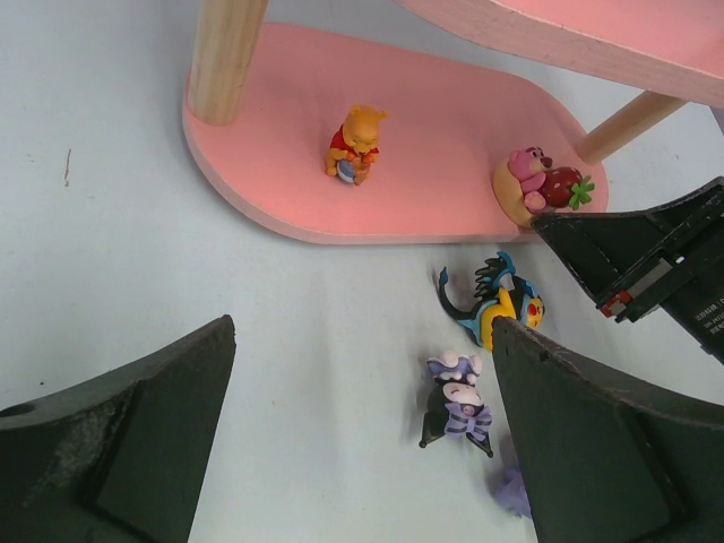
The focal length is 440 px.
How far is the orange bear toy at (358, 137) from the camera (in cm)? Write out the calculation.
Actual size ≈ 4.7 cm
Endpoints: (343, 179), (369, 107)
Apparent size = sqrt((369 - 343)^2 + (179 - 107)^2) = 77 px
Depth = focal length * actual size / apparent size = 440 * 4.7 / 77 = 26.9 cm
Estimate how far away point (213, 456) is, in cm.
22.7
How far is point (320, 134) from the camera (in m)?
0.301
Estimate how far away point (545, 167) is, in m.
0.335
